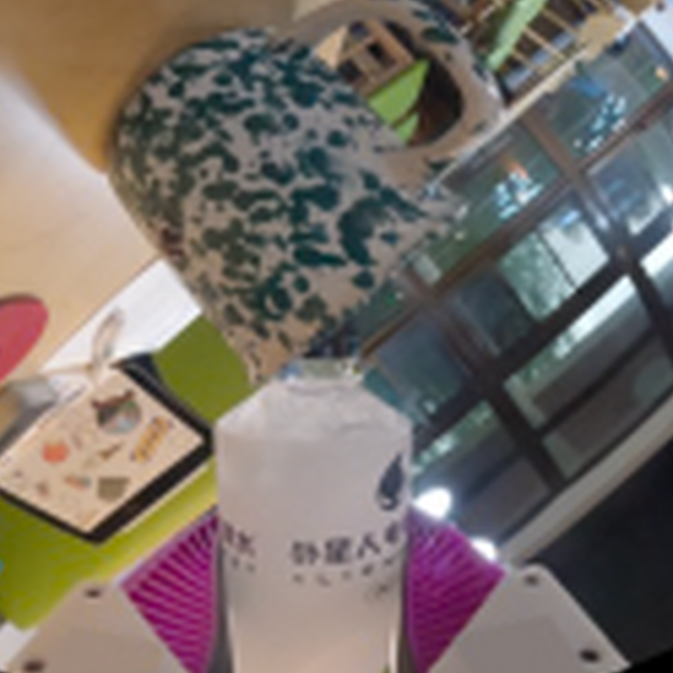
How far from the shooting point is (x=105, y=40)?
0.141 metres

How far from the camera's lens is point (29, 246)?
0.225 meters

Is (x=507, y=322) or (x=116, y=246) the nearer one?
(x=116, y=246)

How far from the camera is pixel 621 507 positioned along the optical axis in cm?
268.5

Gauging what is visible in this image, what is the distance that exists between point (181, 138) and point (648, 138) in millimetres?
3539

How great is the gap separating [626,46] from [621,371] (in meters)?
2.378

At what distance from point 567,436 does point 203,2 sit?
10.617ft

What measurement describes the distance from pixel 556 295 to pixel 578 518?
1.478 meters

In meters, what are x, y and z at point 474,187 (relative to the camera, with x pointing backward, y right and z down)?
(-2.694, 0.846, -0.898)

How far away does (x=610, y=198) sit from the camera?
2647 mm

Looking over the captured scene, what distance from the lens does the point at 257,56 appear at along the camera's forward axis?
0.586 ft

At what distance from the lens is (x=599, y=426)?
2841mm

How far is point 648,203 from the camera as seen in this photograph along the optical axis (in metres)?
2.632

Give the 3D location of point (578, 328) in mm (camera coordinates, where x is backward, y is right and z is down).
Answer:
(-2777, 1559, -47)

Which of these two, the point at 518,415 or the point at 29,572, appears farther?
the point at 518,415

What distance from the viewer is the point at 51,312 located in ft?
1.046

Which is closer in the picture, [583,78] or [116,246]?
[116,246]

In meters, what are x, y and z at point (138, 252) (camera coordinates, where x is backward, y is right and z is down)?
(-0.366, -0.164, -0.070)

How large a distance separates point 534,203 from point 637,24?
70.29 inches

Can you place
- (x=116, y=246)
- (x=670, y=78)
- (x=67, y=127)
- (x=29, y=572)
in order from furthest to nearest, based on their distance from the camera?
(x=670, y=78) > (x=29, y=572) > (x=116, y=246) > (x=67, y=127)

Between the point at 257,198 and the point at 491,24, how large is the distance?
207.4 centimetres

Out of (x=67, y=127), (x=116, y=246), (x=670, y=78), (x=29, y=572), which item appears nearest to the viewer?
(x=67, y=127)

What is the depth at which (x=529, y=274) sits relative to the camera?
9.006 feet
